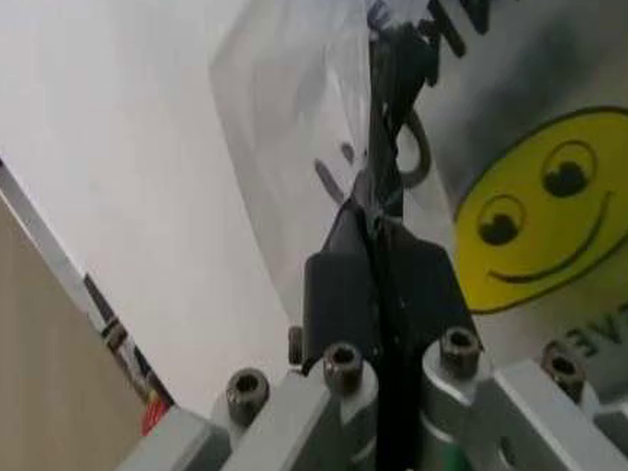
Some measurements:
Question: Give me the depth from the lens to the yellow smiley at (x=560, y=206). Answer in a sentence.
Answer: It's about 9.5 in away.

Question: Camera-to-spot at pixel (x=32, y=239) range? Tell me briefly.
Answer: 79.0 in from the camera.

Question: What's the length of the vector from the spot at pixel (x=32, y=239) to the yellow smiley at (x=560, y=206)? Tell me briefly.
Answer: ~87.1 in

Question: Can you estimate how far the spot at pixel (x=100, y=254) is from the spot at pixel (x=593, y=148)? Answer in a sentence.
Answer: I get 28.7 in.

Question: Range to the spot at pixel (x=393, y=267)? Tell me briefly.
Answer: 4.5 in from the camera.

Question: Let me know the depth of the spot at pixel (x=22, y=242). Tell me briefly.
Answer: 77.7 in or so.

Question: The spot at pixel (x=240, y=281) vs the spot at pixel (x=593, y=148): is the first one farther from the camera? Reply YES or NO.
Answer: YES

